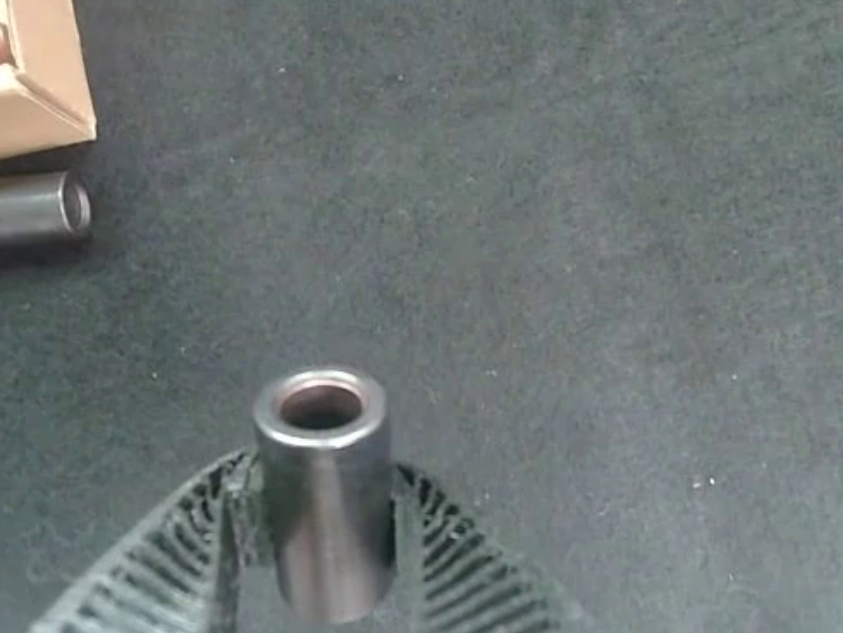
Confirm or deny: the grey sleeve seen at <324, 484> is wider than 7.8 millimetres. Yep
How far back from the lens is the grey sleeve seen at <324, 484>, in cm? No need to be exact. 11 centimetres
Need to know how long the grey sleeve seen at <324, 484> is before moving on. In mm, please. 40 millimetres
